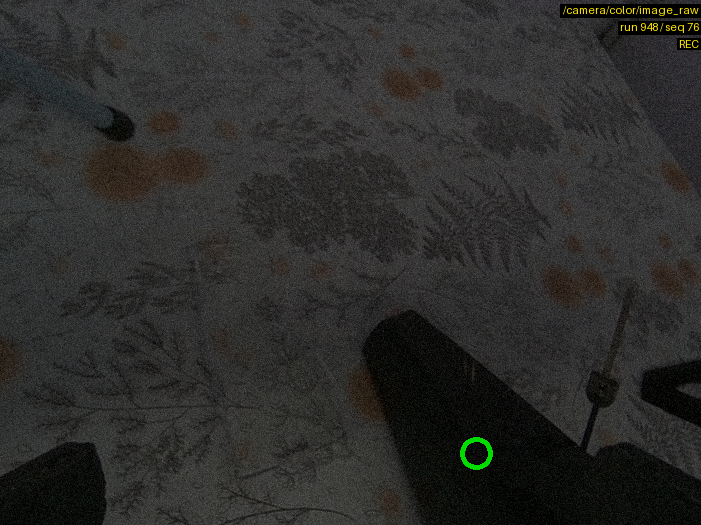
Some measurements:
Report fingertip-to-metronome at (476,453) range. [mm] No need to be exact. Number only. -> 184
